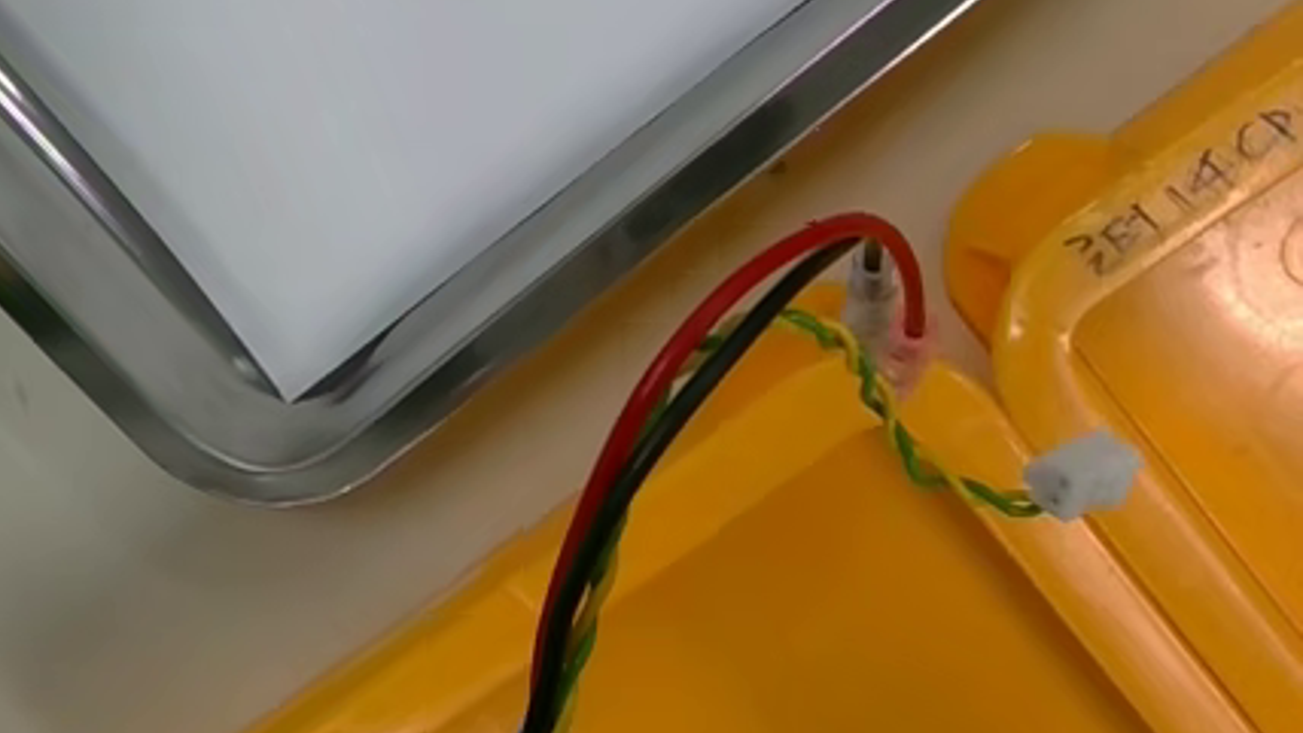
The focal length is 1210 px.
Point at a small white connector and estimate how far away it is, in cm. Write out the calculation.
Pixel: (1060, 472)
Opposite edges: (1031, 492), (1139, 459)
Size in the image = sqrt((1139 - 1031)**2 + (492 - 459)**2) = 113 px
True size ~ 2.0 cm
Distance = focal length * true size / size in the image = 1210 * 2.0 / 113 = 21.4 cm
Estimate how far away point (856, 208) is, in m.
0.27
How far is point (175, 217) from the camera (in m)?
0.28
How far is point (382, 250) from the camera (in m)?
0.28
